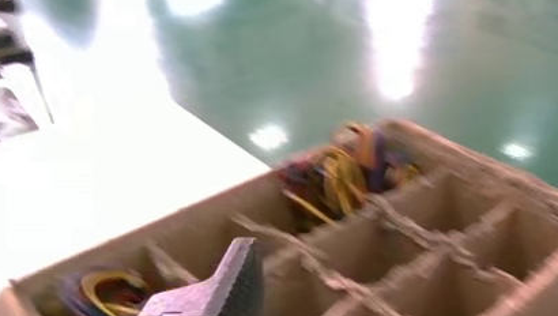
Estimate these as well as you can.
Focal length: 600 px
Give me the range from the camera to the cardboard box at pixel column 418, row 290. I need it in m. Looks like 0.447 meters.
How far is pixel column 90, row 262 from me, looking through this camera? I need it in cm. 47.7 centimeters from the camera.
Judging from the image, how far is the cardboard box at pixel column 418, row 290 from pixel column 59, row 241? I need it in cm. They're about 50.9 centimeters apart.
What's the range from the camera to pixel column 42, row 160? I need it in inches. That's 38.3 inches.
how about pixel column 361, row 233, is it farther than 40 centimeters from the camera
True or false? true
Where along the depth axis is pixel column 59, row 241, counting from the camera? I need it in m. 0.793 meters.
